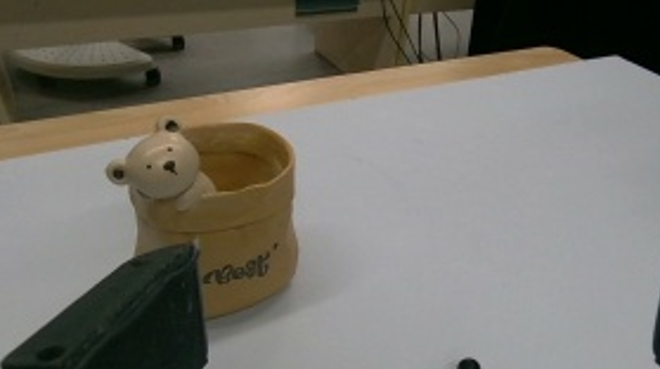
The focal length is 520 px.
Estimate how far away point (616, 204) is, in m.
0.39
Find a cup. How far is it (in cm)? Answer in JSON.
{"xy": [225, 211], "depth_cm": 22.9}
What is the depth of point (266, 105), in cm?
50.2
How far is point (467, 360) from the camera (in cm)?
25.2
